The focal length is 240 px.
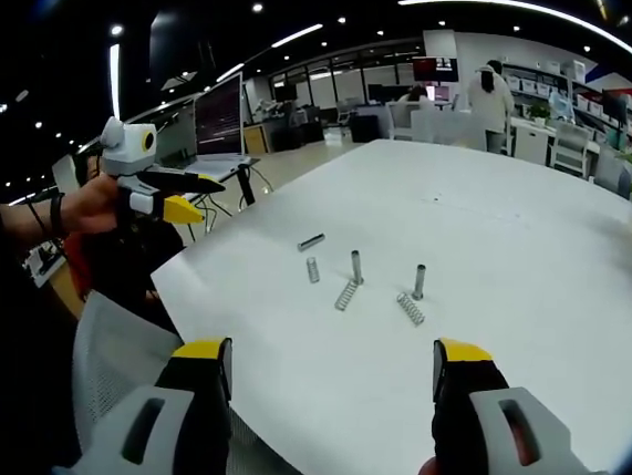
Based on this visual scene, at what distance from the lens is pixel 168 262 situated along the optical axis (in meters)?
0.523

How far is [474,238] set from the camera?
0.374m

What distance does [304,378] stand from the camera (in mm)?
240

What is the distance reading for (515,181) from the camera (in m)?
0.537

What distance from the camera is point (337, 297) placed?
1.114 feet

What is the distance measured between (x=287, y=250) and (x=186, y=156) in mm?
5853

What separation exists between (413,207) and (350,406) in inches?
17.40

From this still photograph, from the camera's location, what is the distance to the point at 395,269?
36.0cm

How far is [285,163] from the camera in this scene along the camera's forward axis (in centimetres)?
402.3

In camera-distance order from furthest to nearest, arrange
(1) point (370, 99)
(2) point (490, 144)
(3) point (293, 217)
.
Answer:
1. (1) point (370, 99)
2. (2) point (490, 144)
3. (3) point (293, 217)

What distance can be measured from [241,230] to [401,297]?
420 mm

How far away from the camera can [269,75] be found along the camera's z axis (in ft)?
16.932

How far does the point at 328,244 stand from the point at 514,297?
1.140 ft

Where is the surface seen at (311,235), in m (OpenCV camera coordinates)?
(-0.009, -0.005, 0.493)

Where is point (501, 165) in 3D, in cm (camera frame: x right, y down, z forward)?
(70.6, -28.1, 65.8)

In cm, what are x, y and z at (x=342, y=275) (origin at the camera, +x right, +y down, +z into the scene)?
(4.3, 6.1, 37.6)

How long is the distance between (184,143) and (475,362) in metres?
6.323

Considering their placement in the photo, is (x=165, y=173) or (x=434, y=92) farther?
(x=434, y=92)

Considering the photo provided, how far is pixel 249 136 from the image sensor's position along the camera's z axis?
488.8 cm

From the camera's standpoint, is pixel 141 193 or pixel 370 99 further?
pixel 370 99

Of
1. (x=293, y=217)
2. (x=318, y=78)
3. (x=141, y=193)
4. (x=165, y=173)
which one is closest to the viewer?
(x=141, y=193)

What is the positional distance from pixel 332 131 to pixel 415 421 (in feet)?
18.303

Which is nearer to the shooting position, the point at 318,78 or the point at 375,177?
the point at 375,177
